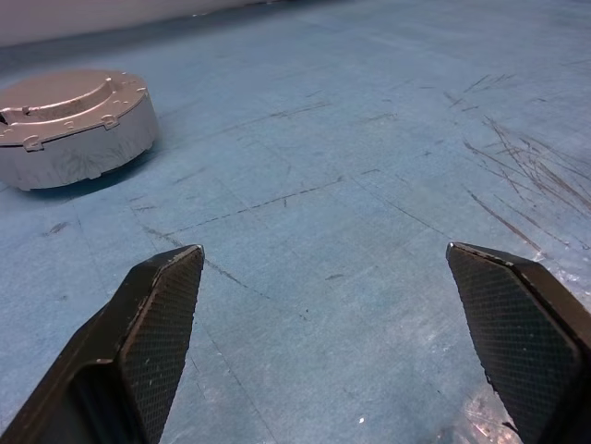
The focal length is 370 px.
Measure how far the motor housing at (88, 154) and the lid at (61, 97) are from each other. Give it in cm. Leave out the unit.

3.4

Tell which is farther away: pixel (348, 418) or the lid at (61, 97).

lid at (61, 97)

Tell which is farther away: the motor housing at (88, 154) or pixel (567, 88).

pixel (567, 88)

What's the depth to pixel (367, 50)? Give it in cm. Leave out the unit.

35.4

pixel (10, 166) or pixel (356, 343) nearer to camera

pixel (356, 343)

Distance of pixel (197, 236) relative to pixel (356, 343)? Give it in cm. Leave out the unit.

8.8

